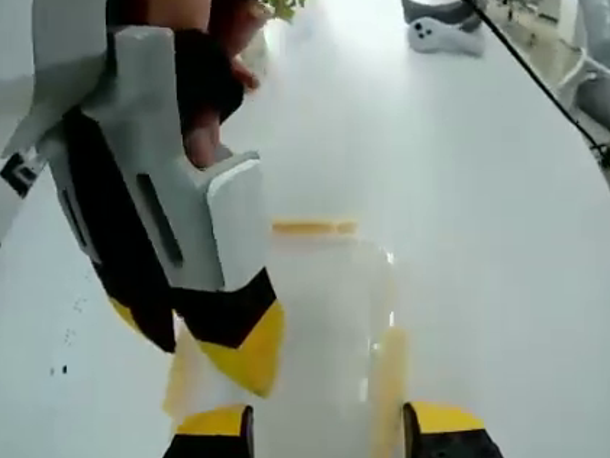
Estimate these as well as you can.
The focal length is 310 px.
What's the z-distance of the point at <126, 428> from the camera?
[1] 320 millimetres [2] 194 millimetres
[2]
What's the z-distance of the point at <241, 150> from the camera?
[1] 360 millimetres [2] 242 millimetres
[1]
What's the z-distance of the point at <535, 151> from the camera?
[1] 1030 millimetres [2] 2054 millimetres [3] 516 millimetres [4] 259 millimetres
[4]
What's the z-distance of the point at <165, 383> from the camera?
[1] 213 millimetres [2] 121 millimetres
[1]
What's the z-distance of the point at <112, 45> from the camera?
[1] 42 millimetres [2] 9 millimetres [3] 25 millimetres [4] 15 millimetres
[1]
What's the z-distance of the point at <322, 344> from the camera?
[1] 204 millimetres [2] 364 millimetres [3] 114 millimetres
[1]
